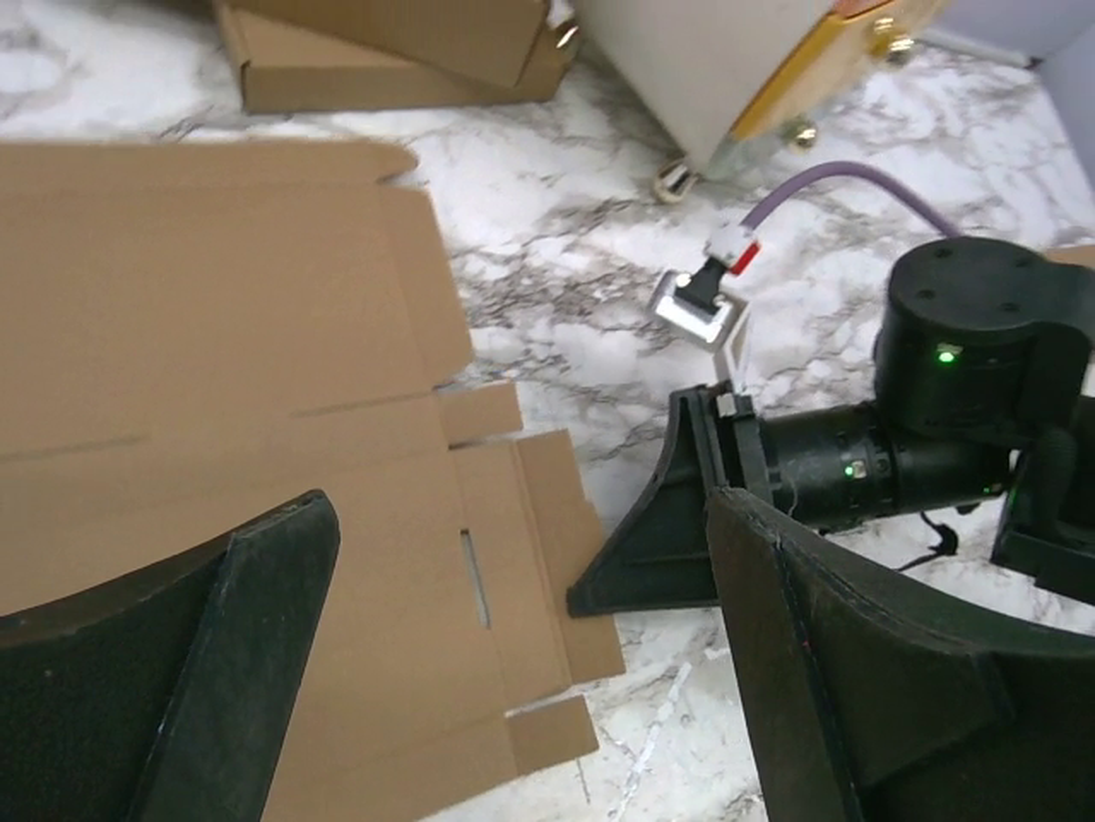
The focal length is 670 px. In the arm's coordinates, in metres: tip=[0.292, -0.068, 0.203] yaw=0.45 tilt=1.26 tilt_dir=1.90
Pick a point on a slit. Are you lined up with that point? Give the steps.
Slit: pixel (466, 535)
Where the gripper would land if lowered straight down: (388, 597)
Gap right in the picture ≈ 0.037 m
Gap up in the picture ≈ 0.033 m
Picture right, in the arm's axes = (cos(yaw), sin(yaw)) = (cos(0.45), sin(0.45)) = (0.900, 0.435)
Picture up, in the arm's axes = (-sin(yaw), cos(yaw)) = (-0.435, 0.900)
Move = gap right * picture right + gap up * picture up = 0.037 * (0.900, 0.435) + 0.033 * (-0.435, 0.900) = (0.019, 0.046) m
Goal = tip + move = (0.292, -0.068) + (0.019, 0.046) = (0.311, -0.022) m
Distance to move = sqrt(0.019^2 + 0.046^2) = 0.050 m
Lined up (within 0.02 m)? 0.050 >= 0.02, so no
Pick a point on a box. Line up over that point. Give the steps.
Box: pixel (233, 324)
Where the gripper would land if lowered straight down: (388, 597)
Gap right in the picture ≈ -0.088 m
Gap up in the picture ≈ 0.129 m
Picture right, in the arm's axes = (cos(yaw), sin(yaw)) = (cos(0.45), sin(0.45)) = (0.900, 0.435)
Picture up, in the arm's axes = (-sin(yaw), cos(yaw)) = (-0.435, 0.900)
Move = gap right * picture right + gap up * picture up = -0.088 * (0.900, 0.435) + 0.129 * (-0.435, 0.900) = (-0.135, 0.078) m
Goal = tip + move = (0.292, -0.068) + (-0.135, 0.078) = (0.157, 0.010) m
Distance to move = sqrt((-0.135)^2 + 0.078^2) = 0.156 m
Lined up to begin with (within 0.02 m)? 0.156 >= 0.02, so no
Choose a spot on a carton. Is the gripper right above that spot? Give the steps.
Carton: pixel (473, 38)
Where the gripper would land if lowered straight down: (388, 597)
Gap right in the picture ≈ 0.012 m
Gap up in the picture ≈ 0.298 m
Picture right, in the arm's axes = (cos(yaw), sin(yaw)) = (cos(0.45), sin(0.45)) = (0.900, 0.435)
Picture up, in the arm's axes = (-sin(yaw), cos(yaw)) = (-0.435, 0.900)
Move = gap right * picture right + gap up * picture up = 0.012 * (0.900, 0.435) + 0.298 * (-0.435, 0.900) = (-0.119, 0.273) m
Goal = tip + move = (0.292, -0.068) + (-0.119, 0.273) = (0.173, 0.205) m
Distance to move = sqrt((-0.119)^2 + 0.273^2) = 0.298 m
Lined up (within 0.02 m)? 0.298 >= 0.02, so no
